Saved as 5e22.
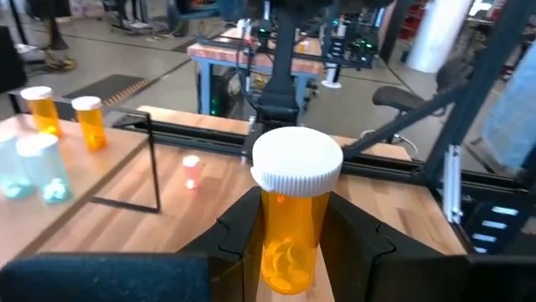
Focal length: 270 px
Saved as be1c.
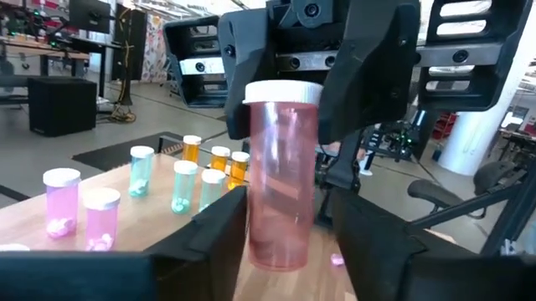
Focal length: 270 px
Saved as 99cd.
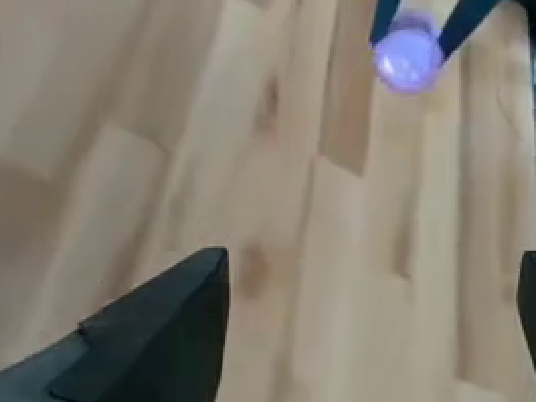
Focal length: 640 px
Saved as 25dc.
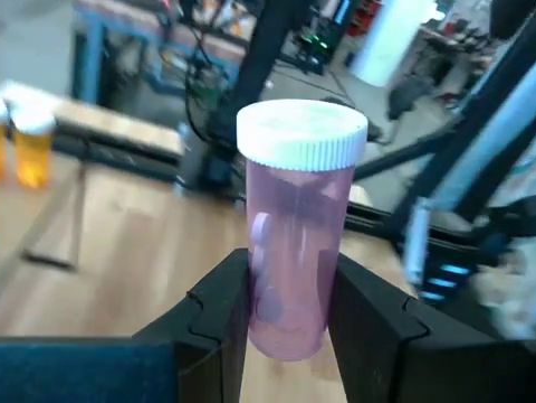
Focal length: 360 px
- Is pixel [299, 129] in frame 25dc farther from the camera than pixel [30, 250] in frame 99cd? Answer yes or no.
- no
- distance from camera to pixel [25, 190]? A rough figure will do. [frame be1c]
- 6 feet
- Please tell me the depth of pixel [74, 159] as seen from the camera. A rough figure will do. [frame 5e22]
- 1 foot
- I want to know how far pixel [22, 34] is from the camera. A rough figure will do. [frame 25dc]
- 9 feet
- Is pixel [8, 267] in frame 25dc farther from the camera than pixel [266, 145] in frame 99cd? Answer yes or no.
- no
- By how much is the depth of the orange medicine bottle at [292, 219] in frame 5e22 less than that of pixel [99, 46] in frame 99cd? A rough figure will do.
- 1 foot
